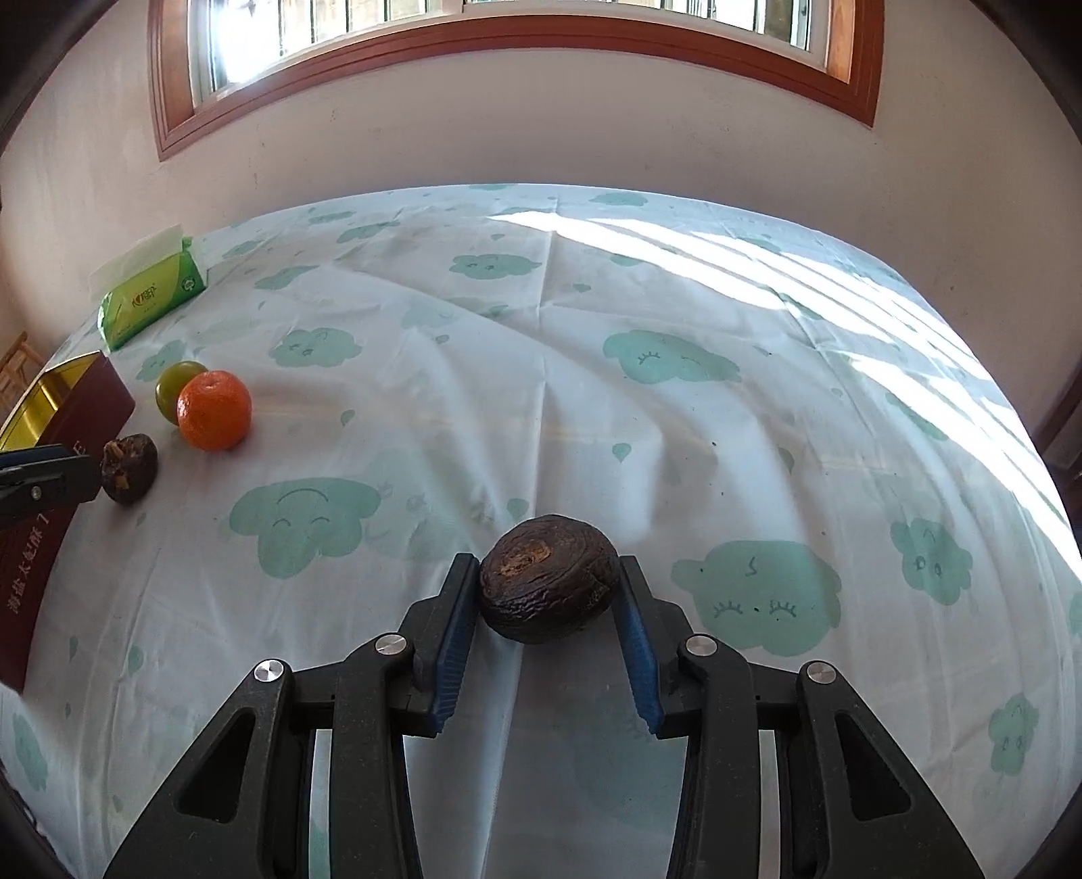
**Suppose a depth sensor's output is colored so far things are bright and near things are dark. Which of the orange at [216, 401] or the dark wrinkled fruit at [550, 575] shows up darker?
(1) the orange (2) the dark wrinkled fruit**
(2)

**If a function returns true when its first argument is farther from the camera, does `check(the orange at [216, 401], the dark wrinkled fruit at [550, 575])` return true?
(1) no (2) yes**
(2)

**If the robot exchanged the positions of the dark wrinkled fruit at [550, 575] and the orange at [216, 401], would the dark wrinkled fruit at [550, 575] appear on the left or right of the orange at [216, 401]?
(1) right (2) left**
(2)

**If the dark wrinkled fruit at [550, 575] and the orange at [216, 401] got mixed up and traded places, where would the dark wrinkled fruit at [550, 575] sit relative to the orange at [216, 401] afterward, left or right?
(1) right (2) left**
(2)

